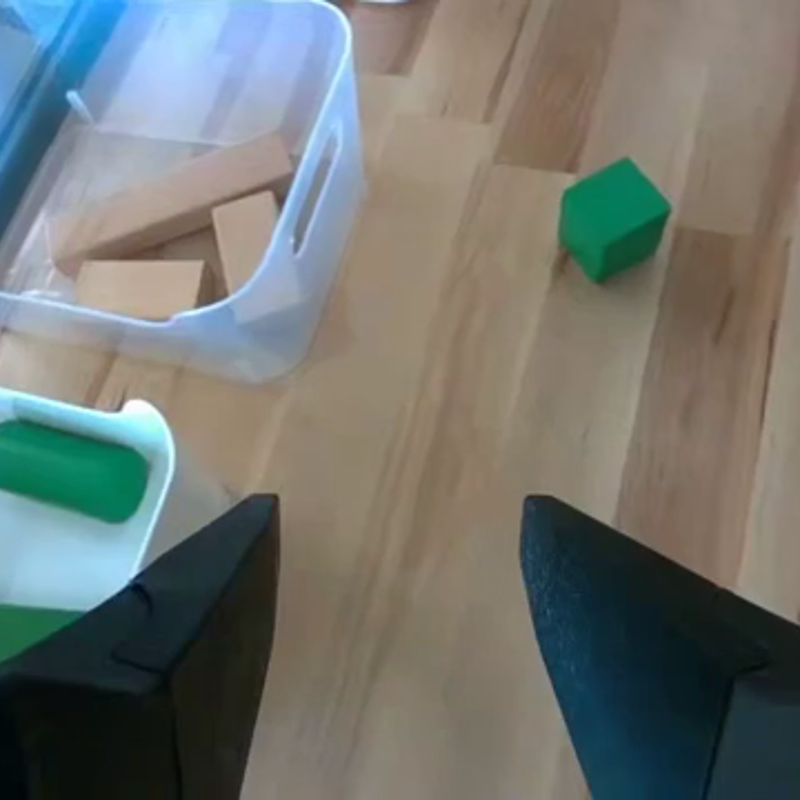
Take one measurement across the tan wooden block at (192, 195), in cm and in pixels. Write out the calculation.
True span: about 12.0 cm
Edge pixels: (53, 253), (289, 156)
Apparent span = sqrt((289 - 53)^2 + (253 - 156)^2) = 255 px
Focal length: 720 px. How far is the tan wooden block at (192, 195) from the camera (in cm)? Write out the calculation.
Distance = focal length * true span / apparent span = 720 * 12.0 / 255 = 33.9 cm
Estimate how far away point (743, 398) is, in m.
0.27
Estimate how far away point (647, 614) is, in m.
0.07
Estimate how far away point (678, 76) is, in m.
0.33
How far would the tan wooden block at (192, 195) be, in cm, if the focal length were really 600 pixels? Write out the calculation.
Distance = focal length * true span / apparent span = 600 * 12.0 / 255 = 28.2 cm
